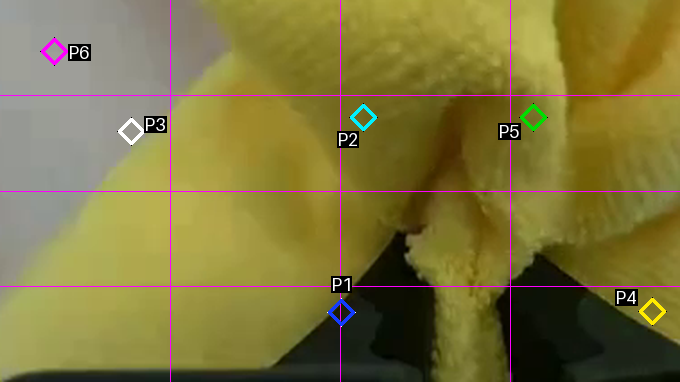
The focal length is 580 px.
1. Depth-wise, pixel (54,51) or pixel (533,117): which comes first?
Pixel (533,117), I think.
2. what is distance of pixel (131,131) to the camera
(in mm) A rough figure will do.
Estimated at 148 millimetres.
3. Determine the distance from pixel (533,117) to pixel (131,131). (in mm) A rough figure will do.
roughly 105 millimetres
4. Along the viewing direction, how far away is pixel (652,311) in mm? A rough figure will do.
Around 94 millimetres.
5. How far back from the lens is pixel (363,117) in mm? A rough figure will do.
Roughly 84 millimetres.
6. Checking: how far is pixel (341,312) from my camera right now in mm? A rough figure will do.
68 millimetres.
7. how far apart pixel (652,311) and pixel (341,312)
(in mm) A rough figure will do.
58 millimetres
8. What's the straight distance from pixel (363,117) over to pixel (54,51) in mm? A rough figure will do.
105 millimetres
